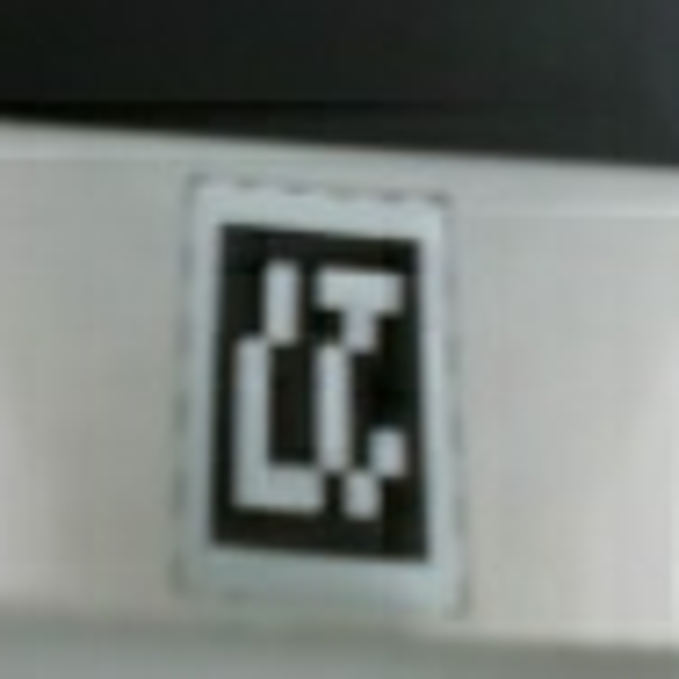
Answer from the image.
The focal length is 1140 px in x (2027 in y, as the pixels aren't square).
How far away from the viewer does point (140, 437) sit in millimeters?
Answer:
113 millimetres
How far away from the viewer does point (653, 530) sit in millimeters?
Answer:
129 millimetres
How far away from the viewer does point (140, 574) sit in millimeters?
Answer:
112 millimetres
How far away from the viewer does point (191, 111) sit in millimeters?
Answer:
122 millimetres
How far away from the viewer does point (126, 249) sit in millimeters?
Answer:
114 millimetres
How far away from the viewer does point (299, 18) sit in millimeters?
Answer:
123 millimetres
